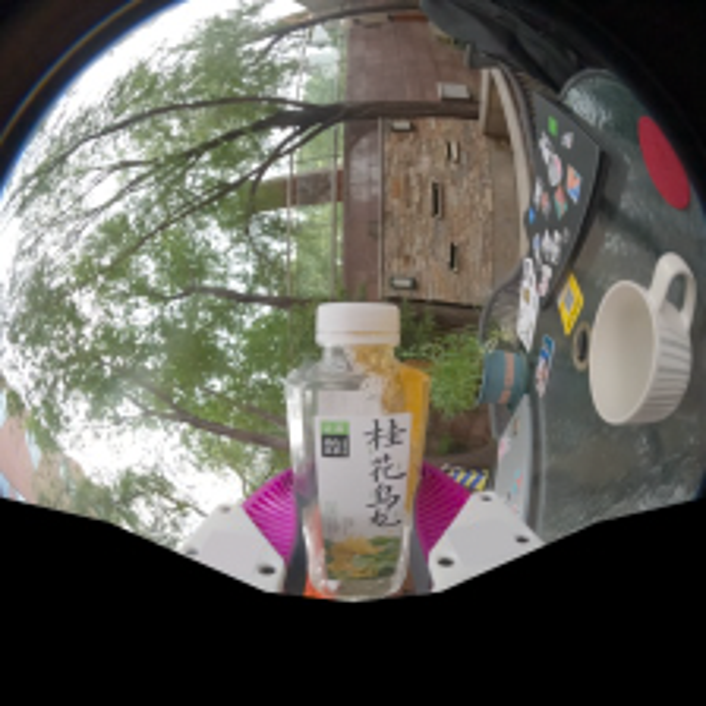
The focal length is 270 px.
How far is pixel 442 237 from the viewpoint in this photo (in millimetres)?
2957

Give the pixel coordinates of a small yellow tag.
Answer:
(572, 307)

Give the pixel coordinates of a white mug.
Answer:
(641,341)

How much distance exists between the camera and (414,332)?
3.006m

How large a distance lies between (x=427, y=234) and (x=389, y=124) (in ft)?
5.587

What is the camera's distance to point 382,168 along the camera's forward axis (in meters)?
2.931

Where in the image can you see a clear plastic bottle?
(351, 442)

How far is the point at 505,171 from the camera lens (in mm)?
2392

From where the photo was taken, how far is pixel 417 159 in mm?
2741

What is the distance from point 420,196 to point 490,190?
0.877 metres

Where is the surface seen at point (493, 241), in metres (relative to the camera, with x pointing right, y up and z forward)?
(1.621, 1.292, 2.743)

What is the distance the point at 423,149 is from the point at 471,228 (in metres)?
1.199

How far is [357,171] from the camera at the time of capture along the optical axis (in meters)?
3.049

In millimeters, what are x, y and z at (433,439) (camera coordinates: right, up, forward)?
(968, -1087, 3182)

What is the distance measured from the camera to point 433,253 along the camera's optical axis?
3.047m

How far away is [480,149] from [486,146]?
0.364 ft

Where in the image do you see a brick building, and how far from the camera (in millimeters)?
(411,143), 2695 millimeters

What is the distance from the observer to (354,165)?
3.033 meters
